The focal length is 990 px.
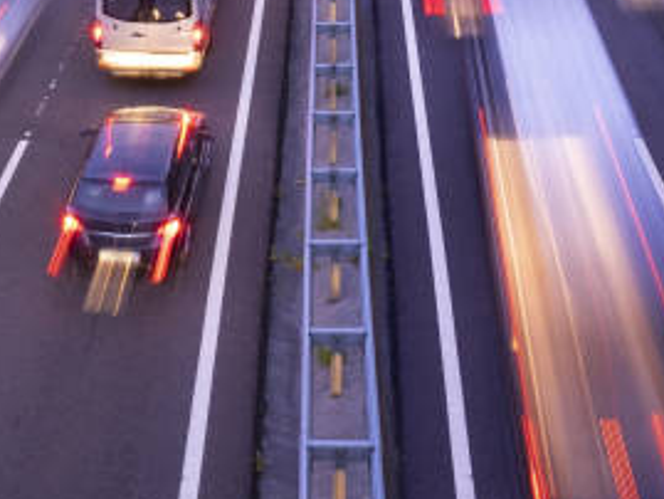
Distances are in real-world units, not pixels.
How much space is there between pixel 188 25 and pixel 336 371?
24.7 feet

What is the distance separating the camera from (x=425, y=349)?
1080 centimetres

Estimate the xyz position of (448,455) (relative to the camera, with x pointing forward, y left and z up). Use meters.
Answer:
(9.56, -1.11, -1.96)

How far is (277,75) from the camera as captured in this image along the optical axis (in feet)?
53.8

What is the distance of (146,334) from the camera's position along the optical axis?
36.4 ft

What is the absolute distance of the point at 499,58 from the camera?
54.4ft

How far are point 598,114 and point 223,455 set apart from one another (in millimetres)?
8341

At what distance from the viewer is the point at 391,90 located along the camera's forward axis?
15650 mm

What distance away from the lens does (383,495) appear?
893 cm

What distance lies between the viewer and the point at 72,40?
17.4 meters

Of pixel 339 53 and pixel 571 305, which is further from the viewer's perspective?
pixel 339 53

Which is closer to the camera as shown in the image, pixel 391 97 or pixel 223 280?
pixel 223 280

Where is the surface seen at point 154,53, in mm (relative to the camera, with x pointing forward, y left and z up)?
(15621, 2831, 3133)

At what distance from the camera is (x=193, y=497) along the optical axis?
30.3 feet

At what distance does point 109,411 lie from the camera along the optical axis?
33.3 ft

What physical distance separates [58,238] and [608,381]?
6.90 metres

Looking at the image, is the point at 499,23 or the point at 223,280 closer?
the point at 223,280

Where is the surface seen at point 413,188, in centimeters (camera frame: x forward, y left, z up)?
(1333, -110, 82)

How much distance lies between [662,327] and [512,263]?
191 centimetres

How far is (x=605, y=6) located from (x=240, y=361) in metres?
11.3

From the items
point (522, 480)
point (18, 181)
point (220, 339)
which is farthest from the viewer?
point (18, 181)

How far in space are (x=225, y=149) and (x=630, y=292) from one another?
6125 millimetres

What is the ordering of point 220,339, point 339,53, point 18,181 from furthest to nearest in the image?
point 339,53 → point 18,181 → point 220,339
